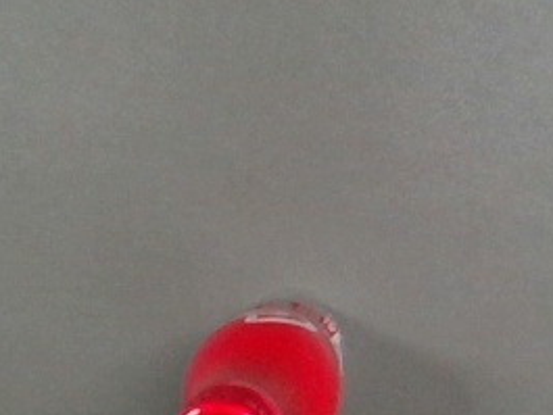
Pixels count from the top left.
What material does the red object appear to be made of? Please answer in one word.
Plastic

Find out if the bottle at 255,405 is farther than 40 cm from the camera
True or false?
False

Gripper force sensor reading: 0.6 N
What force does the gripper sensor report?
0.6 N

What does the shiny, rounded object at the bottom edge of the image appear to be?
A red bottle

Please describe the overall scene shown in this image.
The image shows a plain grey surface that is otherwise largely empty. A glossy red bottle with a pale label is partly visible at the bottom edge, with a soft shadow beside it.

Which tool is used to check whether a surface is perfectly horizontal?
A spirit level

